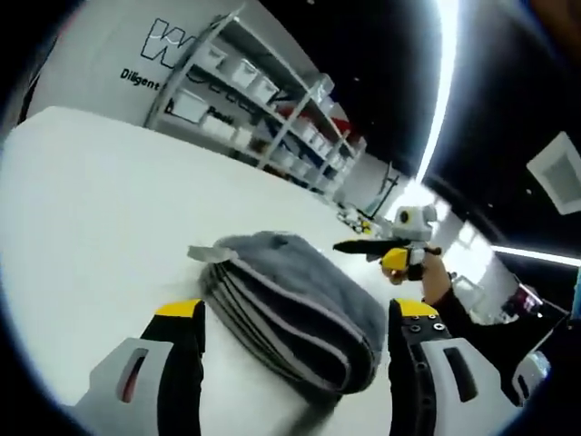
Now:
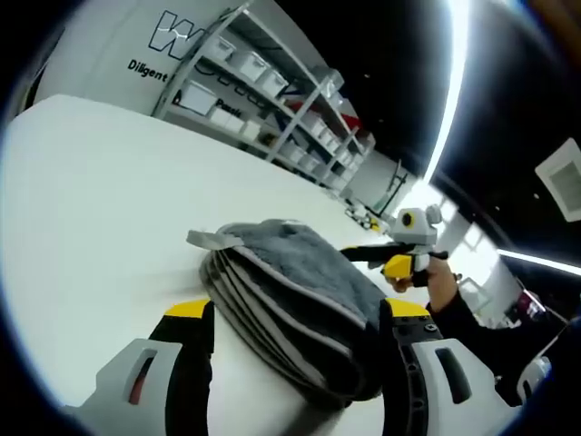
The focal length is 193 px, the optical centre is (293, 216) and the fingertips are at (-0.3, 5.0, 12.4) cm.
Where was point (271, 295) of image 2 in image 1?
[265, 302]
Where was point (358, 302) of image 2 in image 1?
[344, 306]
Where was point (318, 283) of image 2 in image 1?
[307, 290]
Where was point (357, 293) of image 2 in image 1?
[343, 297]
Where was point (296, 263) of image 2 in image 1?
[287, 272]
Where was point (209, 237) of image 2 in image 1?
[208, 251]
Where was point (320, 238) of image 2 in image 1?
[309, 247]
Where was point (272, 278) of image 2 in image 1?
[265, 286]
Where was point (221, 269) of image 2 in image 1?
[219, 279]
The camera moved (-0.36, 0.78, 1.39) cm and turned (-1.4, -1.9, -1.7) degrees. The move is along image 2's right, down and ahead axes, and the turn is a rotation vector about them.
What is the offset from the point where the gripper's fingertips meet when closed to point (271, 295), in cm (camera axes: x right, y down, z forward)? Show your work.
Match in image 1: (265, 302)
Lens distortion: small
Corrected for the turn = (265, 302) rotated by (1.4, 1.9, 1.7) degrees = (269, 295)
Shift in x = 269 − 271 = -2 px, too small to triangulate
Estimated depth ≈ 12.5 cm
Right of the camera ≈ -1.5 cm
Down from the camera ≈ 5.5 cm
Offset = (right, down, depth) − fingertips = (-1.5, 5.5, 12.5) − (-0.3, 5.0, 12.4) = (-1.2, 0.5, 0.1) cm
Between the fingers? yes
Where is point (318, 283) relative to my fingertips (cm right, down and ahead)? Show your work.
Match in image 1: (307, 290)
Lens distortion: small
Corrected for the turn = (307, 290) rotated by (1.4, 1.9, 1.7) degrees = (311, 285)
Shift in x = 311 − 318 = -7 px, too small to triangulate
Estimated depth ≈ 14.0 cm
Right of the camera ≈ 1.9 cm
Down from the camera ≈ 5.1 cm
Offset = (right, down, depth) − fingertips = (1.9, 5.1, 14.0) − (-0.3, 5.0, 12.4) = (2.2, 0.1, 1.6) cm
Between the fingers? no
